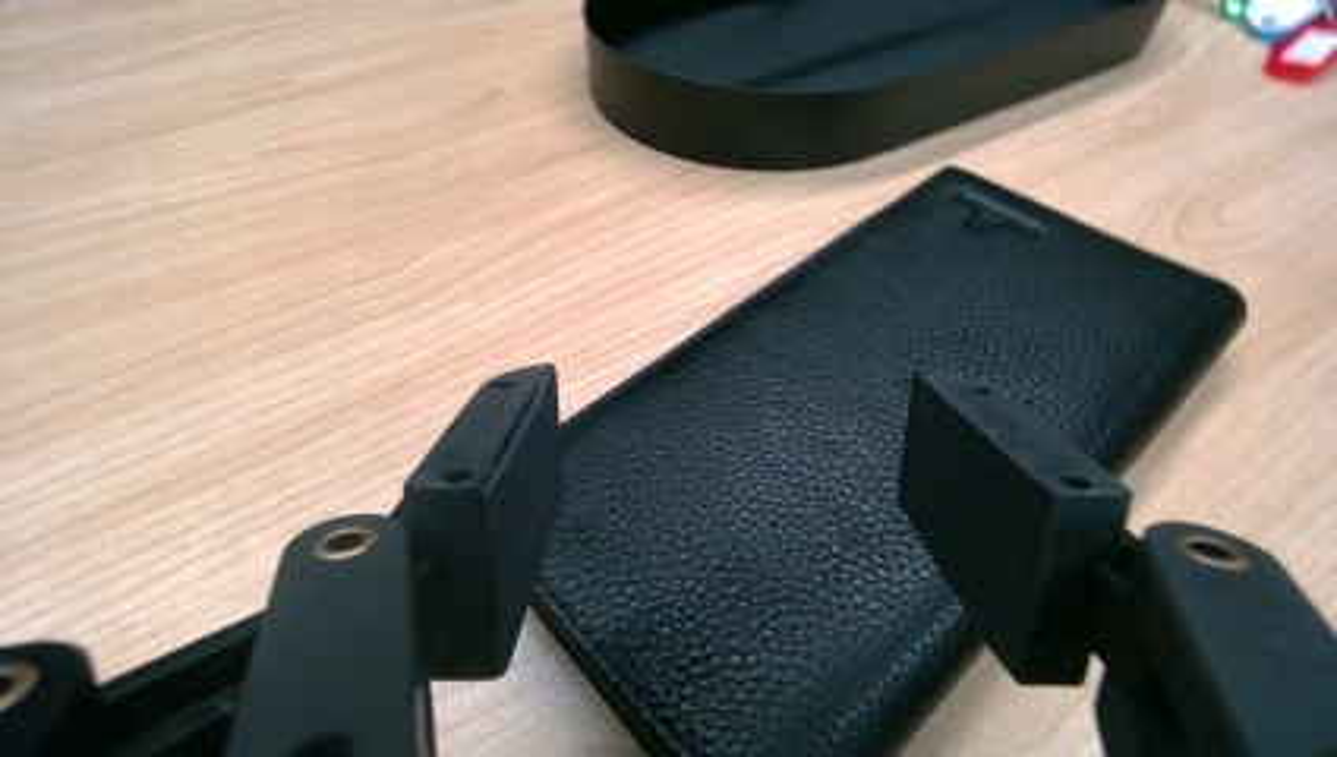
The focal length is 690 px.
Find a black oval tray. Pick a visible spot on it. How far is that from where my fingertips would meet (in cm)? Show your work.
Where the fingertips would meet: at (727, 424), depth: about 11.4 cm
Black oval tray: at (767, 64), depth: about 31.4 cm
Ahead = object depth - fingertip depth = 31.4 - 11.4 = 20.0 cm
Right of the fingertips: about 3.6 cm
Down from the fingertips: about -15.2 cm
Straight-line distance = sqrt(ahead^2 + right^2 + down^2) = sqrt(20.0^2 + 3.6^2 + (-15.2)^2) = 25.4 cm
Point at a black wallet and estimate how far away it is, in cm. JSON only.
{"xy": [748, 607], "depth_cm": 13.0}
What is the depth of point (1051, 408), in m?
0.160
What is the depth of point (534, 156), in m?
0.260
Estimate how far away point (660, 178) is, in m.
0.250
